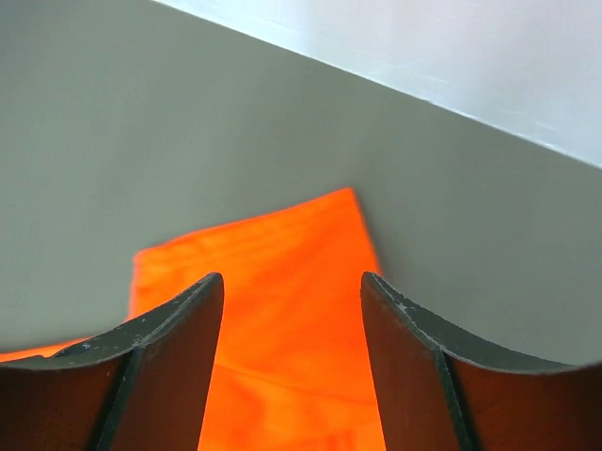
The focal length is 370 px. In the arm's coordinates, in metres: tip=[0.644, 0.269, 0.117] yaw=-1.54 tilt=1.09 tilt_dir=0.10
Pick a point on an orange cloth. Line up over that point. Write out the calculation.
Orange cloth: at (292, 389)
Where the gripper would land: (310, 288)
Offset right in the image ≈ -0.011 m
Offset up in the image ≈ -0.059 m
Image right, in the arm's axes = (cos(yaw), sin(yaw)) = (cos(-1.54), sin(-1.54)) = (0.031, -1.000)
Image up, in the arm's axes = (-sin(yaw), cos(yaw)) = (1.000, 0.031)
Move = offset right * image right + offset up * image up = -0.011 * (0.031, -1.000) + (-0.059) * (1.000, 0.031) = (-0.059, 0.009) m
Goal = tip + move = (0.644, 0.269) + (-0.059, 0.009) = (0.585, 0.278) m
Distance to move = sqrt((-0.059)^2 + 0.009^2) = 0.060 m
Lined up already (within 0.02 m)? 0.060 >= 0.02, so no
